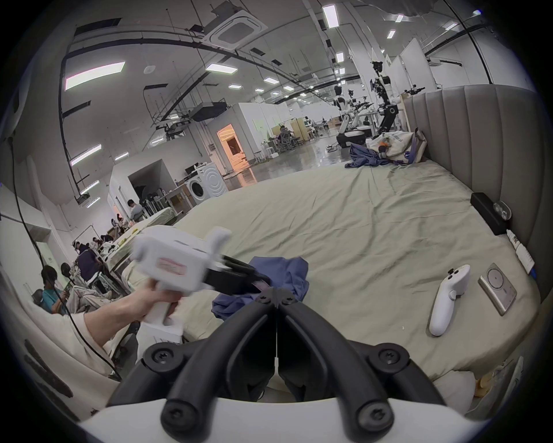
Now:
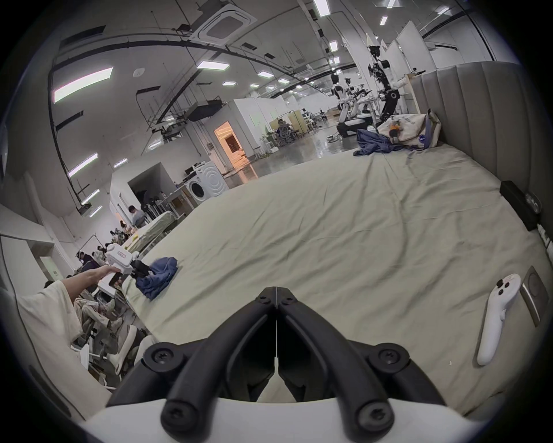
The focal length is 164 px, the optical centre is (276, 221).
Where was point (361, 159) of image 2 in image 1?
[351, 171]
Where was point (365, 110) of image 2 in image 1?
[365, 121]
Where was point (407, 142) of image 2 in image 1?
[393, 157]
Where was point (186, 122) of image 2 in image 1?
[190, 121]
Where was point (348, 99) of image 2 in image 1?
[350, 110]
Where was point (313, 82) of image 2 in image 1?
[317, 91]
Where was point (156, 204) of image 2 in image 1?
[155, 200]
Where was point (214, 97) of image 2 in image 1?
[219, 99]
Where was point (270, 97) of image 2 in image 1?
[274, 103]
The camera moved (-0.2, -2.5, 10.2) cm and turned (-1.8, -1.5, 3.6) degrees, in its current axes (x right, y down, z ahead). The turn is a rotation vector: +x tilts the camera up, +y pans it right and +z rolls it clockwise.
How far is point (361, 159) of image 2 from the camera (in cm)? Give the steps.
In image 1: (351, 171)
Lens distortion: too large to triangulate
Depth by eye ≈ 67.2 cm
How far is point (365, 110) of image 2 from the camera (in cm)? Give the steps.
In image 1: (365, 121)
Lens distortion: too large to triangulate
Depth by eye ≈ 363.7 cm
